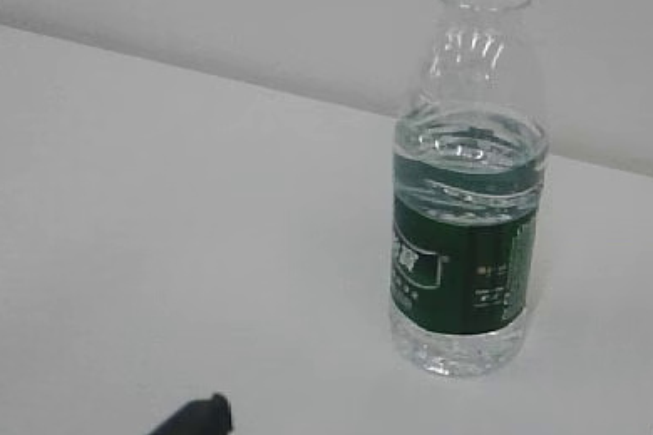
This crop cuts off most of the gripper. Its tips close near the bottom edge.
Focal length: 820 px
Compute the distance along the gripper's forward axis from the finger tips to the bottle located at (466,164). (Unit: cm)
18.7 centimeters.
Tell me the sideways distance I'd have to cover to line up with the bottle located at (466,164). (Unit: cm)
1.3 centimeters right.
